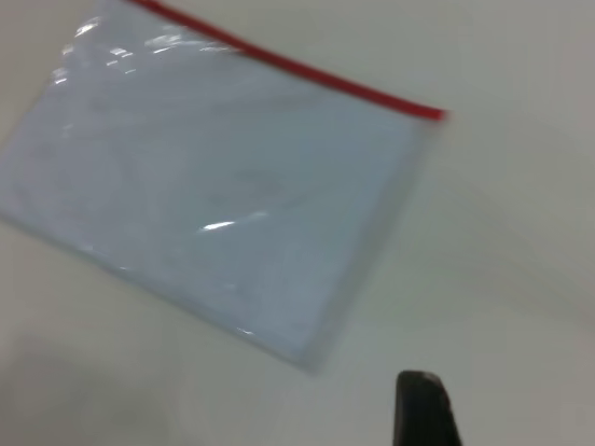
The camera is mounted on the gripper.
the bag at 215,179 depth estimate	20 inches
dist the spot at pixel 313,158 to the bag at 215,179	3 inches
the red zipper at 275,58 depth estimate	22 inches
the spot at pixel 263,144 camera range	21 inches
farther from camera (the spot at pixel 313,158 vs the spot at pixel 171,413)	The spot at pixel 313,158
